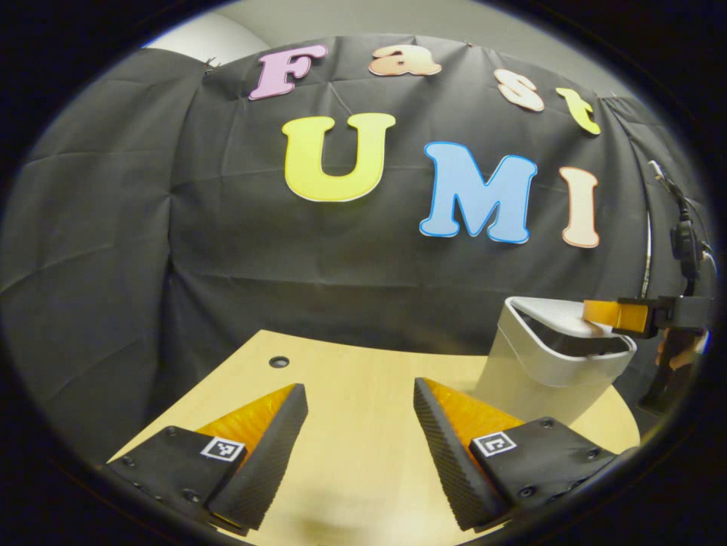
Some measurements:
What's the camera depth reading for the spot at x=274, y=224, in millimetres? Roughly is fine. Answer: about 729 mm
Estimate the camera's range to the spot at x=222, y=145. Measure in millimetres. Roughly is fine. Answer: about 670 mm
What's the straight distance from the spot at x=204, y=221 over to the spot at x=369, y=208, in millimetres? Roughly is fine. Answer: about 613 mm
How far away does the spot at x=479, y=121 sit from the point where this was shot, in millimetres? Roughly is fine. Answer: about 580 mm
Which is closer to the camera if you compare the spot at x=204, y=221 and the spot at x=499, y=365? Answer: the spot at x=499, y=365
From the camera, how far is the spot at x=229, y=254, in millimetres? Roughly is fine. Answer: about 771 mm
Now find how far the spot at x=222, y=145 is from the spot at x=274, y=224. Measure in millimetres. Roughly is fine. Answer: about 438 mm
Tell me the distance from the viewpoint to the spot at x=369, y=208. Measure in millimetres. Roughly is fine. Answer: about 691 mm
